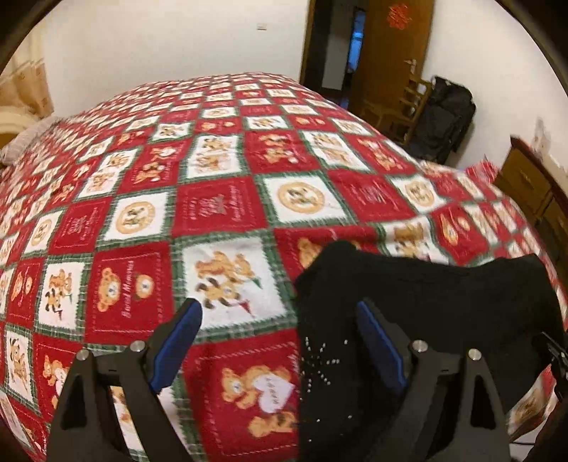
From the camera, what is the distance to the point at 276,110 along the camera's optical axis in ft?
1.490

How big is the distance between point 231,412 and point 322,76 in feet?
14.222

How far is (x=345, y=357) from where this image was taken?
10.8 cm

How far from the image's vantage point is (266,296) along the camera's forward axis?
0.549 feet

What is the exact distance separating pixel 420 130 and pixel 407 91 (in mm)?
432

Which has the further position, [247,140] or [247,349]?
[247,140]

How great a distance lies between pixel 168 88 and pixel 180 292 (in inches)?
42.93

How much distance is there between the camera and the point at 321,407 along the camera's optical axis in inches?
3.68

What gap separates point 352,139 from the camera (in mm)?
378

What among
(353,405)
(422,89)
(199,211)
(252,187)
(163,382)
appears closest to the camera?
(163,382)

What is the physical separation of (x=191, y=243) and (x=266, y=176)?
130 mm

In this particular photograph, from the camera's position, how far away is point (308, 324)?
0.141m

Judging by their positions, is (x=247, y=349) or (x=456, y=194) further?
(x=456, y=194)

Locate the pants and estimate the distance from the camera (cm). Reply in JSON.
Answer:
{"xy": [426, 295], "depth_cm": 12.6}

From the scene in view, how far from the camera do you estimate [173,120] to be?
39.4 centimetres

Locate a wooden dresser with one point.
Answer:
(533, 192)

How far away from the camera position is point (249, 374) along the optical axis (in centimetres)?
12.8

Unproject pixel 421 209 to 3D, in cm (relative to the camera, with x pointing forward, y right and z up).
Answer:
(25.3, 20.0, 4.7)

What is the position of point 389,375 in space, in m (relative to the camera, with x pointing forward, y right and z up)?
(0.062, 0.042, -0.049)
